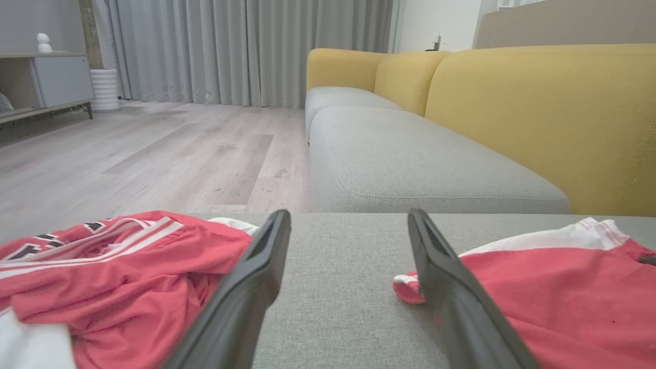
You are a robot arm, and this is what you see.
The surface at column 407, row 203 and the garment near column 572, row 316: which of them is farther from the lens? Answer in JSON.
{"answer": "surface at column 407, row 203"}
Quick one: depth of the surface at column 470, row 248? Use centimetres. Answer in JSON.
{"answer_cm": 31.6}
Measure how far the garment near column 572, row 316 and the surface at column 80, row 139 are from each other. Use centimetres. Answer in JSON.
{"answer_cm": 254.6}
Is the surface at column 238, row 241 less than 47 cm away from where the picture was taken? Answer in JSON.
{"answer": true}
